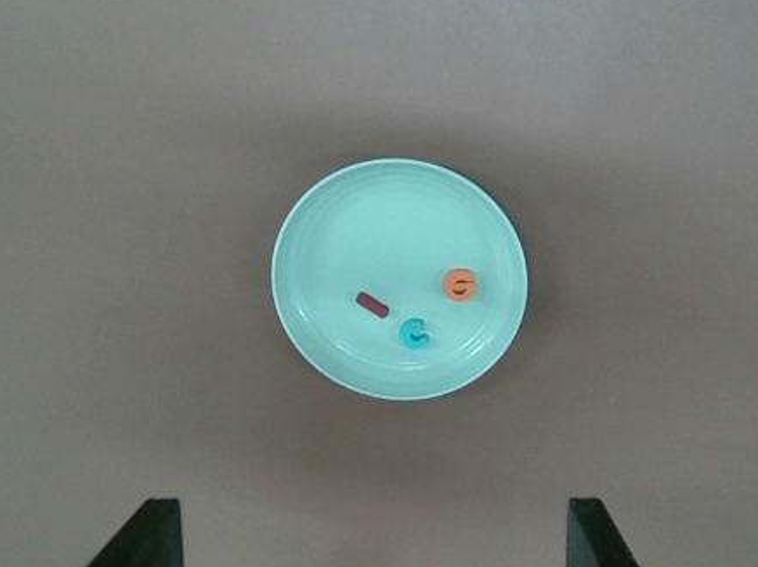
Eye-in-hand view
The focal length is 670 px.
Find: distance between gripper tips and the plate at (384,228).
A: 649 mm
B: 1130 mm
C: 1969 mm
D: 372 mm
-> D
